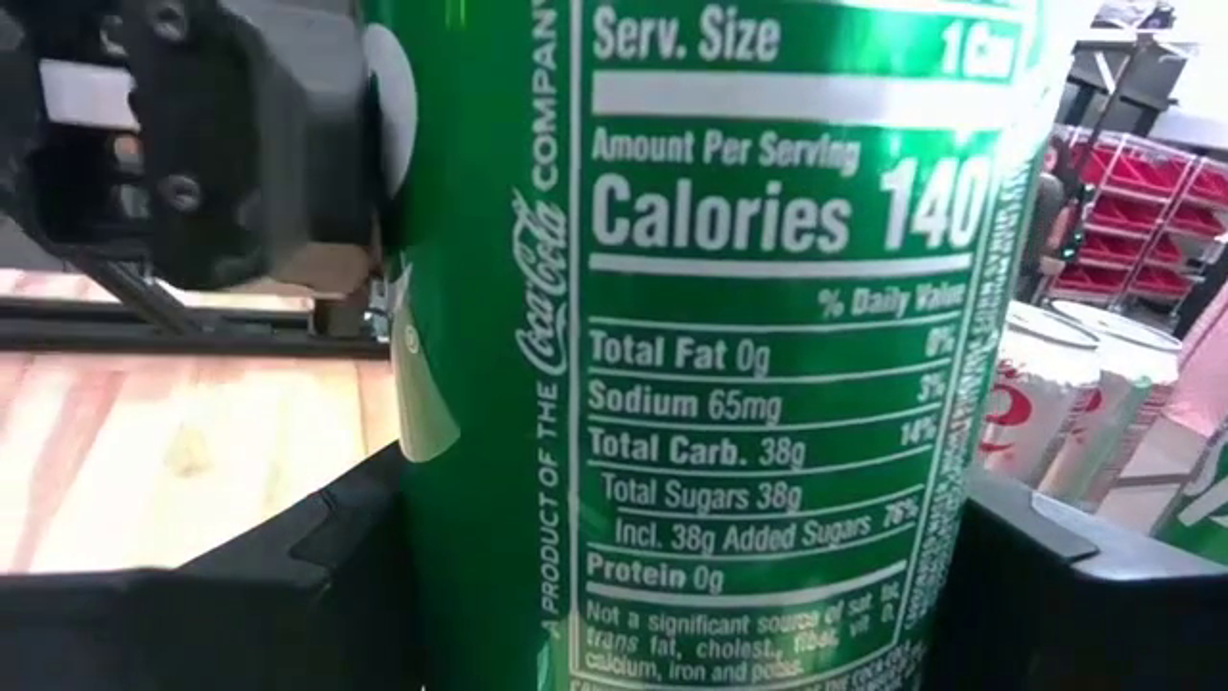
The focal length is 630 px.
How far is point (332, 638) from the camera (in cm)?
6.1
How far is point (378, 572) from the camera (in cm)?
7.0
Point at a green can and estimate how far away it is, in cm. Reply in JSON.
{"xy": [710, 208], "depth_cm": 4.9}
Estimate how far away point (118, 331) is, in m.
0.567
